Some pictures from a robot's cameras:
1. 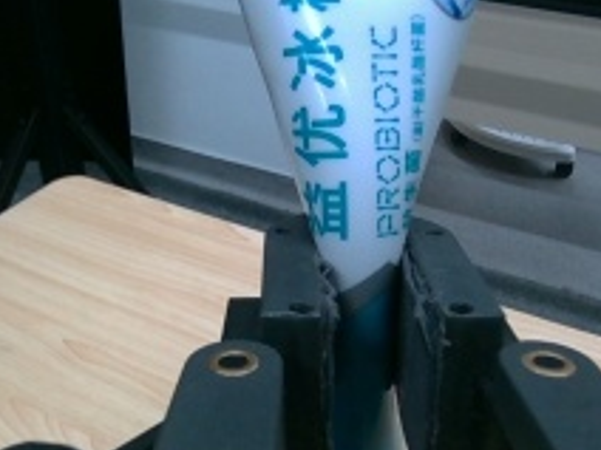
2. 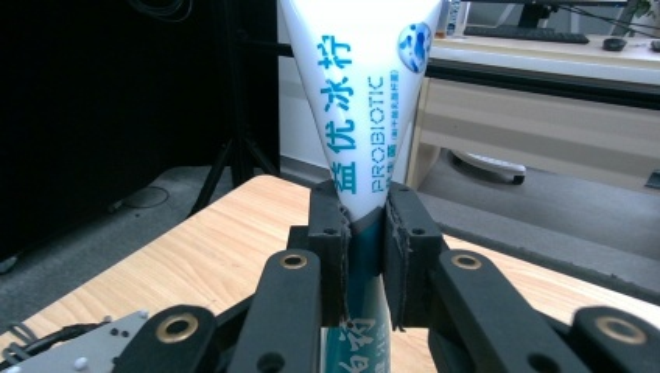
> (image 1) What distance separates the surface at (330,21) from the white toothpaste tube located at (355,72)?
The straight-line distance between the surface at (330,21) and the white toothpaste tube located at (355,72) is 0.7 centimetres.
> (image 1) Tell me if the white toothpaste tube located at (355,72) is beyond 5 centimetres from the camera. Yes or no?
Yes.
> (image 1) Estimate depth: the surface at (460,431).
The surface at (460,431) sits 8.0 centimetres from the camera.
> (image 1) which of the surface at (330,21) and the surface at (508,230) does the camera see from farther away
Out of the surface at (330,21) and the surface at (508,230), the one further from the camera is the surface at (508,230).
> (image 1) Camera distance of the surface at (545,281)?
Seen from the camera, the surface at (545,281) lies at a depth of 144.3 centimetres.
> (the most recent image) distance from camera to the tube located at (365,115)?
The distance between the lens and the tube located at (365,115) is 8.4 centimetres.
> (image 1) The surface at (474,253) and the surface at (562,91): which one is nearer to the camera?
Checking the surface at (474,253) against the surface at (562,91), the one with less depth is the surface at (562,91).
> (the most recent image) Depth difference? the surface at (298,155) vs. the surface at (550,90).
Subtracting the depth of the surface at (550,90) from that of the surface at (298,155) gives 86.6 centimetres.
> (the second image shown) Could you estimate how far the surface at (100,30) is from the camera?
The distance between the camera and the surface at (100,30) comes out to 111.4 centimetres.
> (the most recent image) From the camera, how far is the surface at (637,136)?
Relative to the camera, the surface at (637,136) sits at a depth of 107.1 centimetres.
